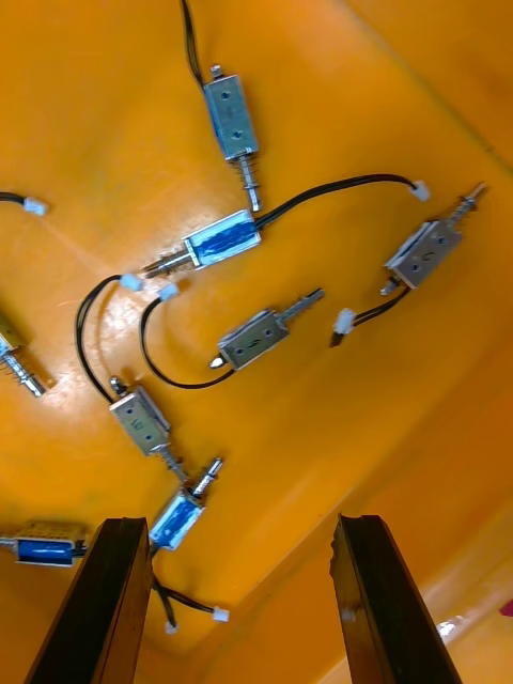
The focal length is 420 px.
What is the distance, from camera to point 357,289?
0.631ft

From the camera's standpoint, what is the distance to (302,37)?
0.171 meters

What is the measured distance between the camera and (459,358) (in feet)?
0.652

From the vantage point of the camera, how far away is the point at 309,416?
0.206m

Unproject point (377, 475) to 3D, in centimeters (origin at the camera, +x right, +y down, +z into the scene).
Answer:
(6.5, 7.1, 20.7)

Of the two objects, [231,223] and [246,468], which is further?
[246,468]

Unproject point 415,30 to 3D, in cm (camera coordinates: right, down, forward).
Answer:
(6.4, -11.4, 15.7)

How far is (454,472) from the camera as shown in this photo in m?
0.170

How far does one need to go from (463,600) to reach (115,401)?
0.528ft

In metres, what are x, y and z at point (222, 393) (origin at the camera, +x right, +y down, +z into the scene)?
(-0.011, 0.030, 0.203)

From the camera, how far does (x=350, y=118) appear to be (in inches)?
6.96

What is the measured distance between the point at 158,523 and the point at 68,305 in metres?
0.113

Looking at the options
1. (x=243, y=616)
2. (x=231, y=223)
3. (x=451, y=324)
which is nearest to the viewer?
(x=231, y=223)

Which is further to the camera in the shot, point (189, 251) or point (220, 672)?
point (220, 672)

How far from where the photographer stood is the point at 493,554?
14.7 centimetres

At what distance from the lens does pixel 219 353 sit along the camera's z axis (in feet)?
0.648

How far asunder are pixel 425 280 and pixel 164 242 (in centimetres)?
12.0

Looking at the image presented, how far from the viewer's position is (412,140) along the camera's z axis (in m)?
0.179

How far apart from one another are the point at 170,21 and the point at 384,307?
0.492 ft

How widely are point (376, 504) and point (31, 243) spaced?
7.82 inches

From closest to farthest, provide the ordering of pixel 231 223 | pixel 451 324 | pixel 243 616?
pixel 231 223, pixel 451 324, pixel 243 616

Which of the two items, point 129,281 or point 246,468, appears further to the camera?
point 246,468

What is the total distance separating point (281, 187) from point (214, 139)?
3.5 centimetres
